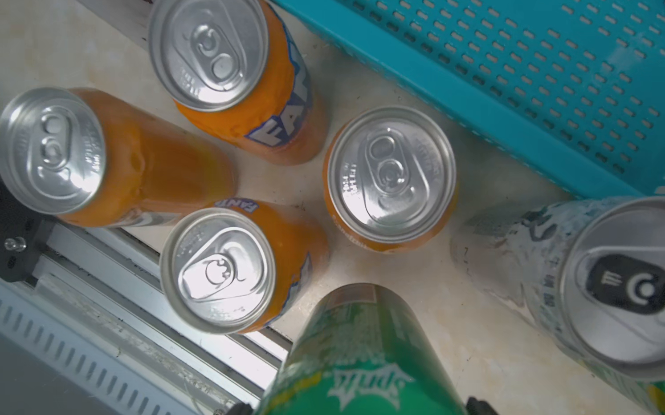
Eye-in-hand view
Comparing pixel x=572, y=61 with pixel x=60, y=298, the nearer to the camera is pixel x=572, y=61.
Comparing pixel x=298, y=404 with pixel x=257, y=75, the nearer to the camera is pixel x=298, y=404.
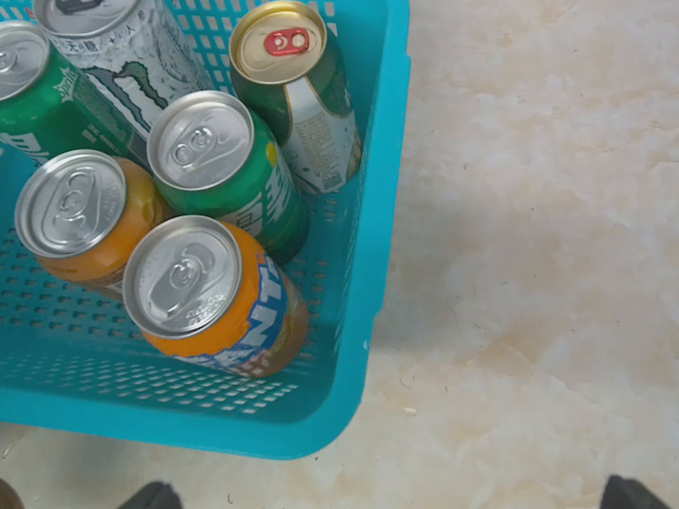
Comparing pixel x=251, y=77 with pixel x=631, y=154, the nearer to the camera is pixel x=251, y=77.
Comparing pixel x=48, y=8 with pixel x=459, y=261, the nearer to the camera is pixel x=48, y=8.
